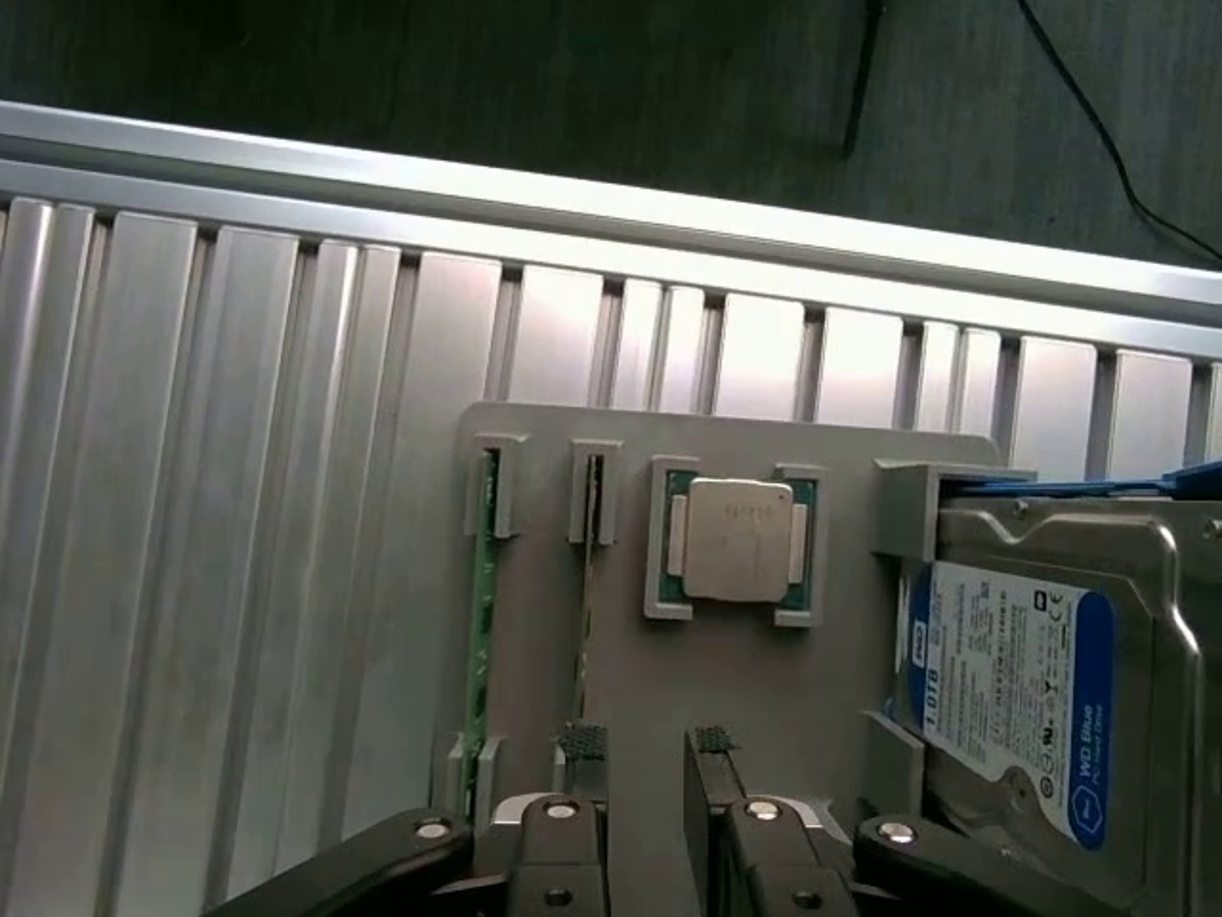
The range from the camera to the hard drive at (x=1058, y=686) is 184 mm.
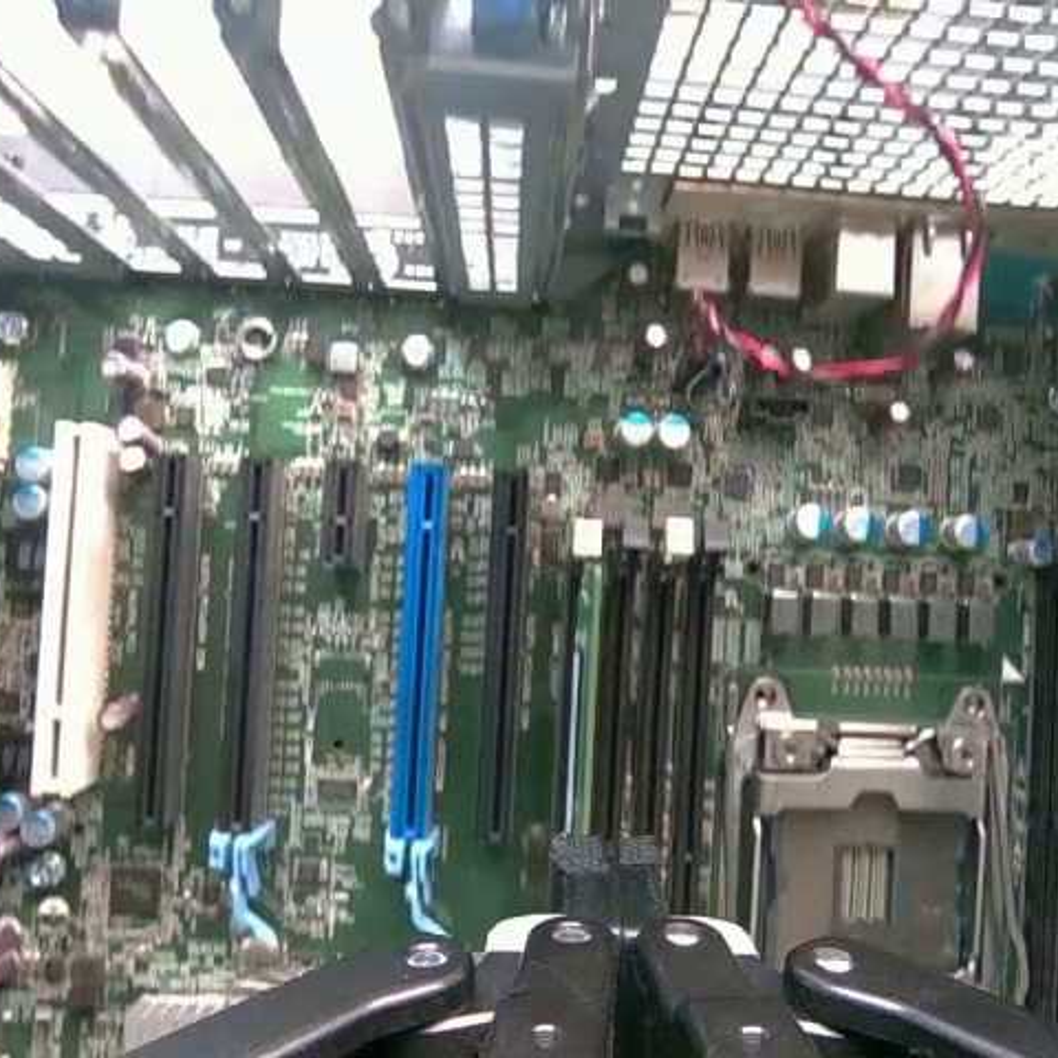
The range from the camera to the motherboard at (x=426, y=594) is 213 mm.
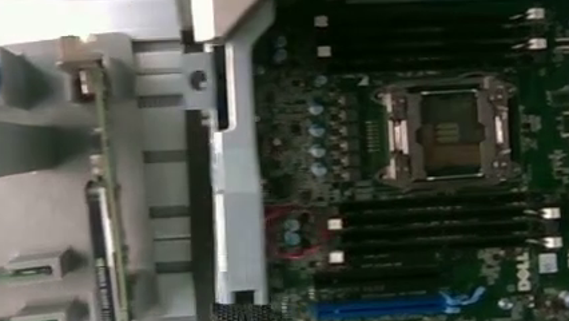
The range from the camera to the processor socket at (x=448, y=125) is 363 mm.
